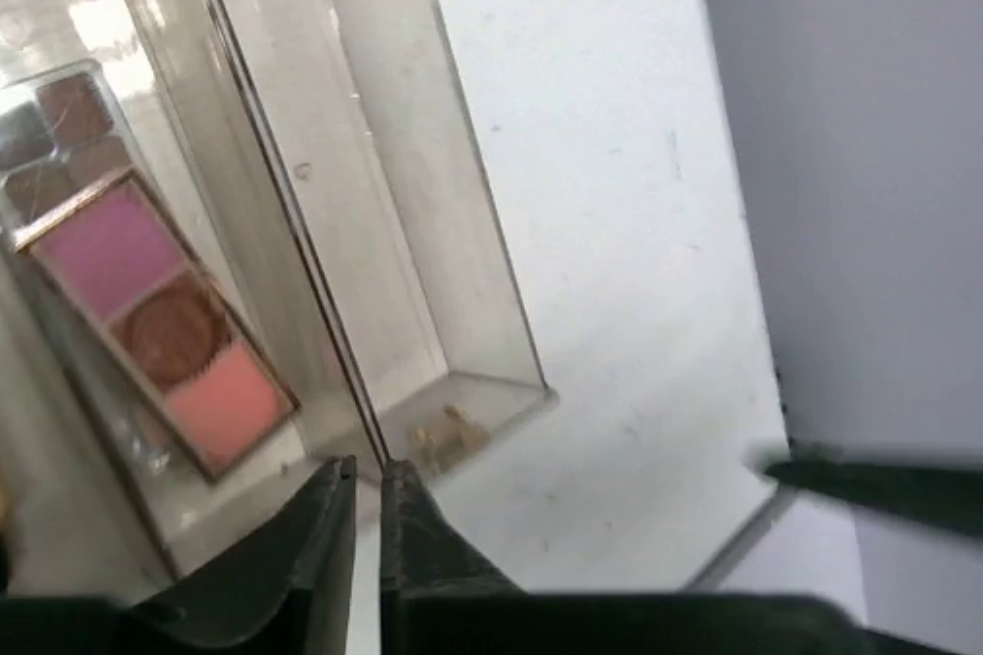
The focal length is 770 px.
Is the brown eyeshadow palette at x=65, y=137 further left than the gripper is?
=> Yes.
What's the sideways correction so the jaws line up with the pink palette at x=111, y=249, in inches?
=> Left: 3.4 inches.
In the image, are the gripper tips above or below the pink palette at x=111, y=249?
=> Below.
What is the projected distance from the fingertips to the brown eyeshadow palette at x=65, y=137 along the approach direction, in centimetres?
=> 13.7 centimetres.
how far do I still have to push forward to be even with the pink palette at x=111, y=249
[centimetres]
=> 10.7 centimetres.
